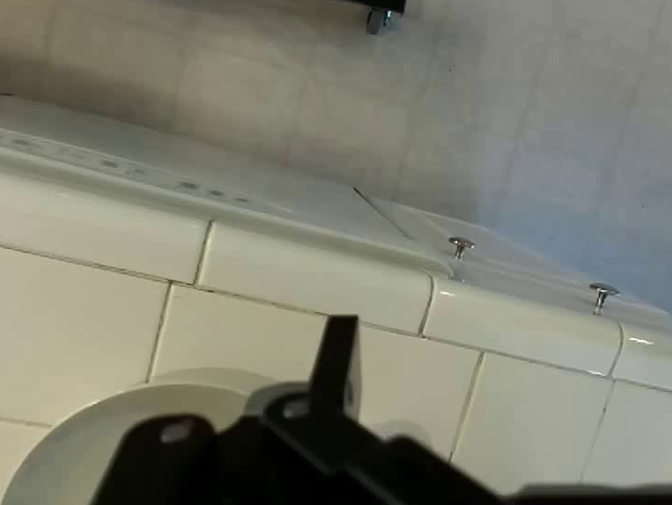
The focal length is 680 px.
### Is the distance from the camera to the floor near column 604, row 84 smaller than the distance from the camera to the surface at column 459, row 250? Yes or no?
No

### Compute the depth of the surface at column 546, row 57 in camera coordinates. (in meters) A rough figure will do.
The camera is 1.35 m from the surface at column 546, row 57.

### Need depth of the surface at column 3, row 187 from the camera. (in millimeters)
437 mm.

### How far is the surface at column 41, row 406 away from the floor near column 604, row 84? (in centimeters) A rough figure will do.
Somewhere around 126 cm.

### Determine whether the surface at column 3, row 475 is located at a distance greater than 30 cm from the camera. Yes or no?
Yes

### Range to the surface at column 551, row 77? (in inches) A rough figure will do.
Somewhere near 54 in.

